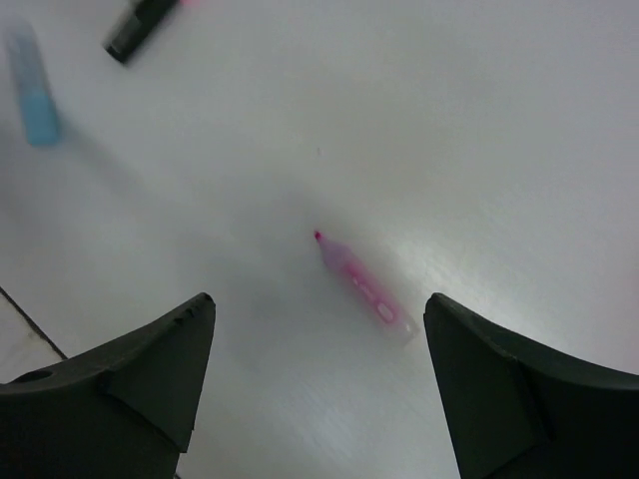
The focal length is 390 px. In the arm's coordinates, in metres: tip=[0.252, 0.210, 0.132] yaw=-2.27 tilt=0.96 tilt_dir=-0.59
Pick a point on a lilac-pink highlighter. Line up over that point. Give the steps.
Lilac-pink highlighter: at (340, 259)
Spot straight below the gripper: (350, 294)
Gap right in the image: about -0.006 m
Gap up in the image: about 0.025 m
Image right, in the arm's axes = (cos(yaw), sin(yaw)) = (cos(-2.27), sin(-2.27)) = (-0.644, -0.765)
Image up, in the arm's axes = (-sin(yaw), cos(yaw)) = (0.765, -0.644)
Move = gap right * image right + gap up * image up = -0.006 * (-0.644, -0.765) + 0.025 * (0.765, -0.644) = (0.023, -0.012) m
New position = tip + move = (0.252, 0.210) + (0.023, -0.012) = (0.275, 0.198) m
Distance to move = sqrt(0.023^2 + (-0.012)^2) = 0.026 m
Lined up before the move (within 0.02 m)? 0.026 >= 0.02, so no
